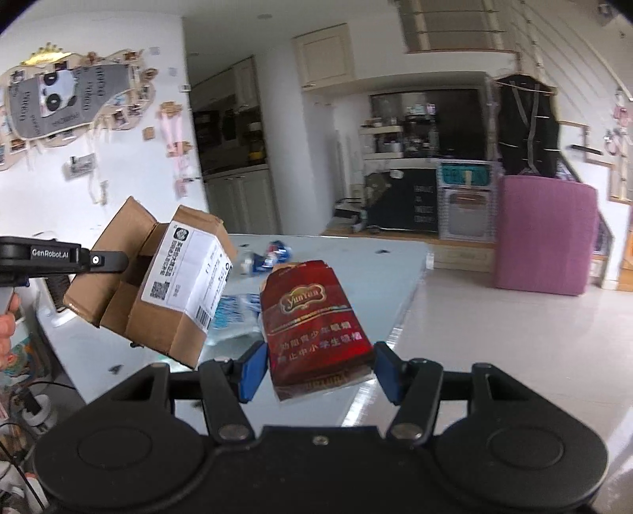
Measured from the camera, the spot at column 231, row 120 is 3024 millimeters away.
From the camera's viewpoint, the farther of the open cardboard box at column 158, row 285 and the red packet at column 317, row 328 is the open cardboard box.
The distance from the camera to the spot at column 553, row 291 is 1578 millimeters.
